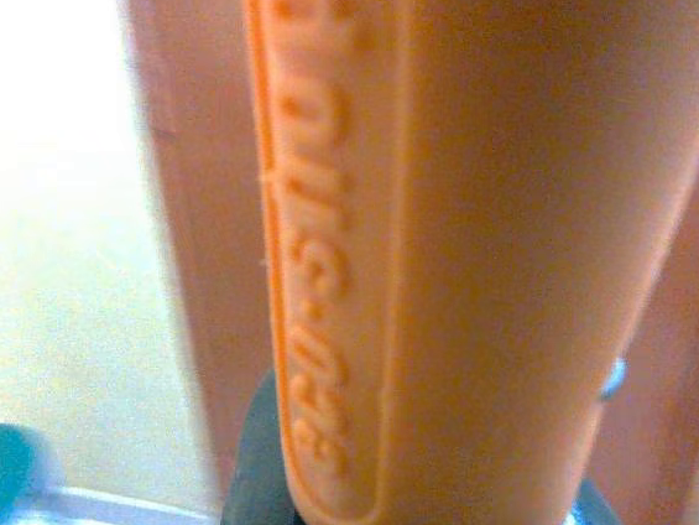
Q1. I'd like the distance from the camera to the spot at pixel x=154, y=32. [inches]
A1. I'd say 23.4 inches.

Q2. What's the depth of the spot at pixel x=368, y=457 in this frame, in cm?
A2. It's roughly 6.1 centimeters from the lens.

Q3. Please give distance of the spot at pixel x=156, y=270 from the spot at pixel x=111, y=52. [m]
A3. My estimate is 0.317 meters.

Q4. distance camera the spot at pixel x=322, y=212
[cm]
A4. Depth: 5.2 centimeters.

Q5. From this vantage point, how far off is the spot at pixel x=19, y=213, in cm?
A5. Around 76.6 centimeters.

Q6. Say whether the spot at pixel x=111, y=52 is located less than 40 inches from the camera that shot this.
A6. yes

